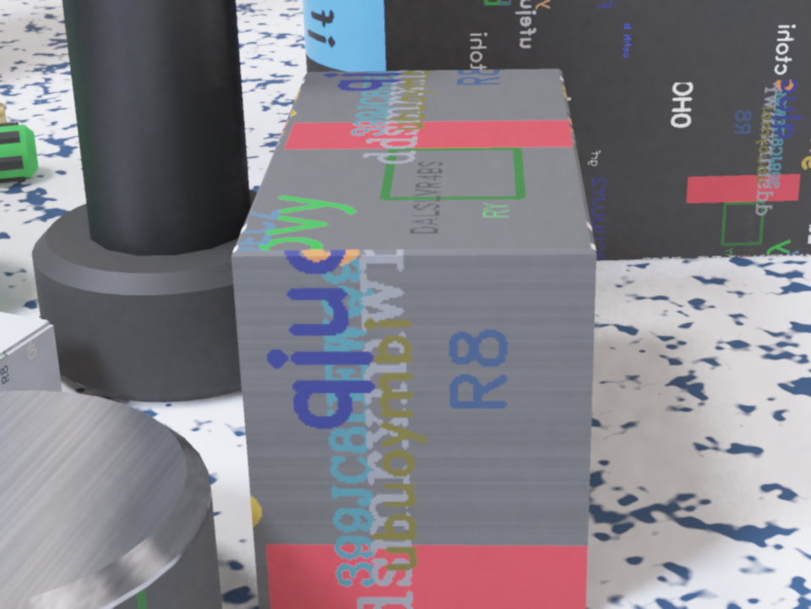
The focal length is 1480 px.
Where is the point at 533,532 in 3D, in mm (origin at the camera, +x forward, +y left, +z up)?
(277, -24, -43)

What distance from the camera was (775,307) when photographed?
0.413 metres

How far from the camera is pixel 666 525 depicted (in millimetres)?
313

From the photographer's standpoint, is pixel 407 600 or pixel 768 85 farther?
pixel 768 85

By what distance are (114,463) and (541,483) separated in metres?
0.079

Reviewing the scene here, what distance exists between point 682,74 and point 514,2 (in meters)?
0.053

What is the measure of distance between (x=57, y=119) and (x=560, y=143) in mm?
339

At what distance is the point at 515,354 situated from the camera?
0.262 m

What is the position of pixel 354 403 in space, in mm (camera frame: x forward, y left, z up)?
(268, 9, -18)

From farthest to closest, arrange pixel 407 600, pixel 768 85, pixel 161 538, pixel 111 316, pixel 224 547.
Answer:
pixel 768 85
pixel 111 316
pixel 224 547
pixel 407 600
pixel 161 538

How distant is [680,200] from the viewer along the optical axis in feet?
1.438

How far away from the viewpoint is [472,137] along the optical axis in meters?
0.313

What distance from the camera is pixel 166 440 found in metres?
0.280

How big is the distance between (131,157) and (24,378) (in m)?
0.058

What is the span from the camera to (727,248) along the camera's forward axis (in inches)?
17.51

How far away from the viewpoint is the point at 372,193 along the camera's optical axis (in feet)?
0.927
